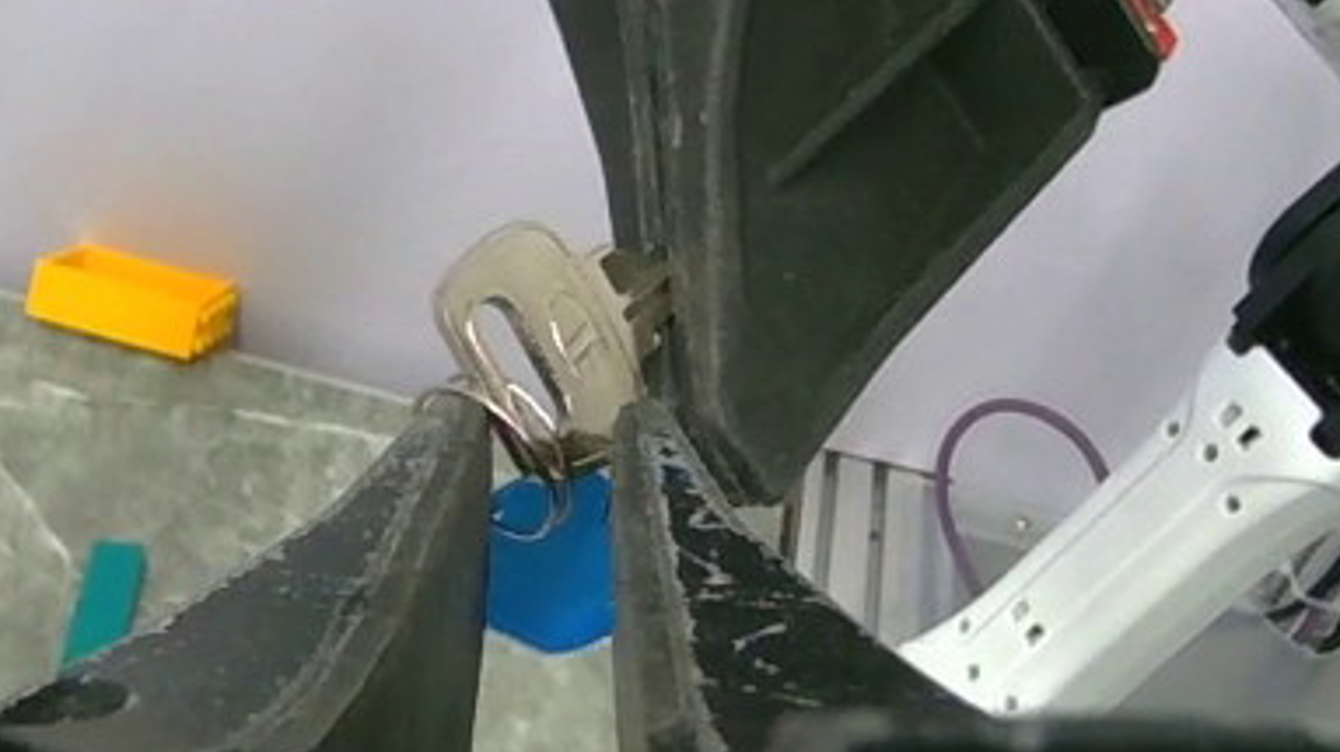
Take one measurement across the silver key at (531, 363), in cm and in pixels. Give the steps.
True size ≈ 2.0 cm
Edges: (511, 429), (568, 245)
Size in pixels = √((568 − 511)² + (429 − 245)²) = 193 px
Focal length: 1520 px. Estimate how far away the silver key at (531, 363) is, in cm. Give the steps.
Distance from the camera = focal length × true size ÷ size in pixels = 1520 × 2.0 ÷ 193 = 15.8 cm
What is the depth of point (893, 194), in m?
0.182
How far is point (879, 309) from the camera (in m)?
0.174
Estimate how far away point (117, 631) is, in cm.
70.4
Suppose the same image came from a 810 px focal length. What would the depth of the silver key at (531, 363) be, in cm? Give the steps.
Distance from the camera = focal length × true size ÷ size in pixels = 810 × 2.0 ÷ 193 = 8.4 cm
